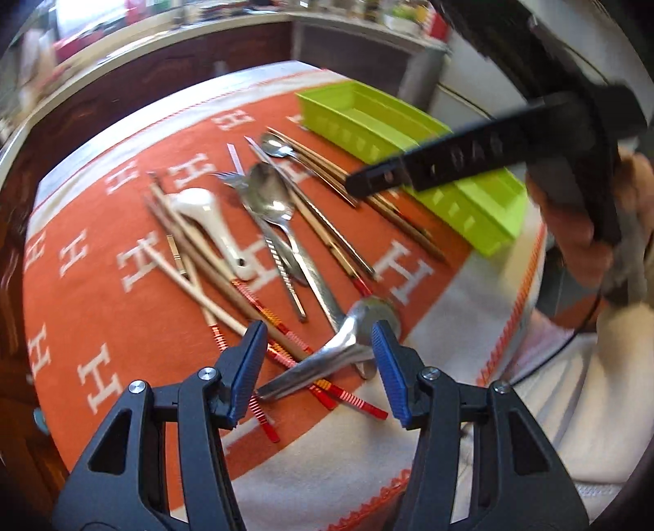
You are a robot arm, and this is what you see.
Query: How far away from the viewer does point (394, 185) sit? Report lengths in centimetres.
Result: 13.2 cm
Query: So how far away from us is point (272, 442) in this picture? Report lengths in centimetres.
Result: 12.7 cm
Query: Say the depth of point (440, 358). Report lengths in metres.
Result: 0.165 m
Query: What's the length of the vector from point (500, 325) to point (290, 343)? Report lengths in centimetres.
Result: 18.6 cm
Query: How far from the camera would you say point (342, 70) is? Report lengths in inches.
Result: 29.4 in
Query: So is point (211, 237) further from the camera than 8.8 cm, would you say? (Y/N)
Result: Y
